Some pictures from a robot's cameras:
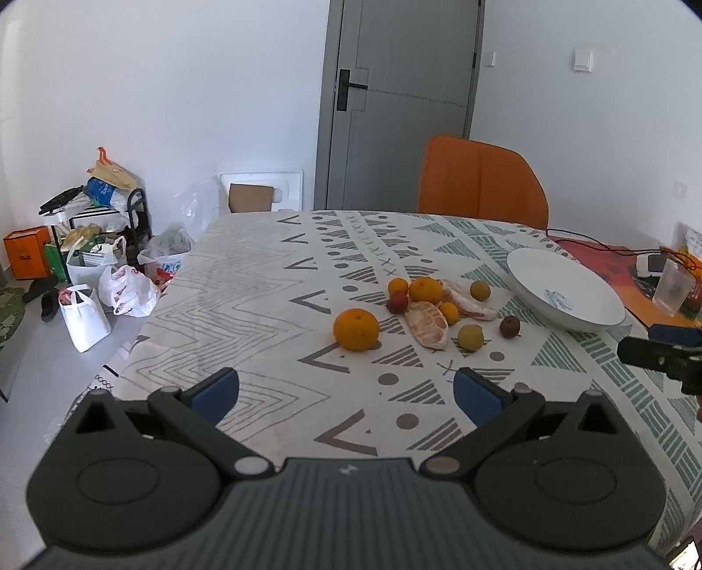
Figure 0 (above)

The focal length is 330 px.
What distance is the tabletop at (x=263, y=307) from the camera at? Its depth is about 351 millimeters.
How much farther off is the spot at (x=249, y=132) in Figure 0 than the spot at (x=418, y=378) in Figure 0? That's about 1253 millimeters.
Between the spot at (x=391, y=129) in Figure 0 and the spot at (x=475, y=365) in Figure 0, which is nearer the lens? The spot at (x=475, y=365) in Figure 0, I think.
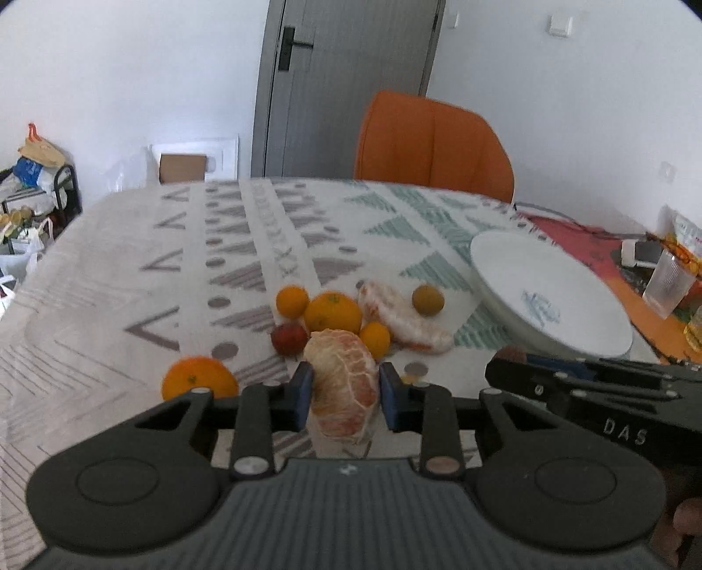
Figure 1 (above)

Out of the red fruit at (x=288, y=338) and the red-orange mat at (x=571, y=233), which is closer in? Looks like the red fruit.
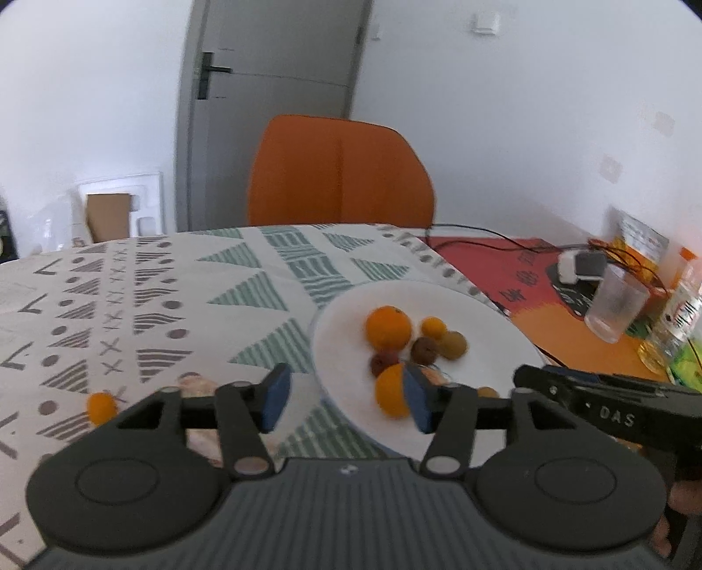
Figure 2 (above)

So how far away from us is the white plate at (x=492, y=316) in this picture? Its depth is about 311 millimeters.
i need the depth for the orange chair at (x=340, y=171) I'd estimate 758 millimeters.
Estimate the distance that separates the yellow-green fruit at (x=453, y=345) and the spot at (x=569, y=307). 327 millimeters or so.
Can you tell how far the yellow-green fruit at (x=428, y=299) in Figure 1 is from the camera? Depth: 266 millimeters.
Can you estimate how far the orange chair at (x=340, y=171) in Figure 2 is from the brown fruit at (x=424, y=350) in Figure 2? About 603 millimeters.
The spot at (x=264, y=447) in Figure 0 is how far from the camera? I'd estimate 212 millimeters.
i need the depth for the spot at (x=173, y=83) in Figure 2 It's 1101 millimeters away.
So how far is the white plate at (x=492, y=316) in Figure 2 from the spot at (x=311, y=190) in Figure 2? I'd say 524 millimeters.
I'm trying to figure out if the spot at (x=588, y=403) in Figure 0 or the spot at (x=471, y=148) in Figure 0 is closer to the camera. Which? The spot at (x=588, y=403) in Figure 0 is in front.
